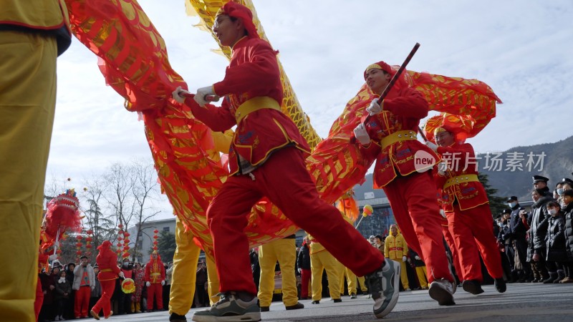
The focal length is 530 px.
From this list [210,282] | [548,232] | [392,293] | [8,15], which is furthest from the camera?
[548,232]

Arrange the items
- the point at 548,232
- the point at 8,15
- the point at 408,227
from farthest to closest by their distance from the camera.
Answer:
the point at 548,232 > the point at 408,227 > the point at 8,15

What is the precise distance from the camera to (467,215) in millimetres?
6043

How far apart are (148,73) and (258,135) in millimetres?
1014

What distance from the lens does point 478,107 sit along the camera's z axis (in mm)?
5695

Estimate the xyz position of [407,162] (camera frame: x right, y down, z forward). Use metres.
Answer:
(0.98, 0.01, 4.27)

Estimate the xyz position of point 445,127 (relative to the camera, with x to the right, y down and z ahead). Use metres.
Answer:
(1.86, -0.40, 6.20)

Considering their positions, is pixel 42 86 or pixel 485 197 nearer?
pixel 42 86

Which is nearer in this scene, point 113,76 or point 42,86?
point 42,86

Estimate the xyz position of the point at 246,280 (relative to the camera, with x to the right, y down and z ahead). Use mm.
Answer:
(-220, 659, 2936)

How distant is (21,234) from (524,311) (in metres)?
2.35

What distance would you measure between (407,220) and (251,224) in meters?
1.41

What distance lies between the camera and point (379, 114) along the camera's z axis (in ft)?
14.9

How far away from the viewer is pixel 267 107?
316cm

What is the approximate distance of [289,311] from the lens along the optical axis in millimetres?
5844

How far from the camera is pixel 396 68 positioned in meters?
4.84

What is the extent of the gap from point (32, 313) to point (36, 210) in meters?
0.33

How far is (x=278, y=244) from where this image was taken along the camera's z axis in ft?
22.7

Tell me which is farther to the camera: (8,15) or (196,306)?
(196,306)

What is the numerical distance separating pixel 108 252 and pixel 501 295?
324 inches

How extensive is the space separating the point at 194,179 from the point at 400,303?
2.60m

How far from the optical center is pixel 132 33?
137 inches

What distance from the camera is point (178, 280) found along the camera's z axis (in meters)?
4.44
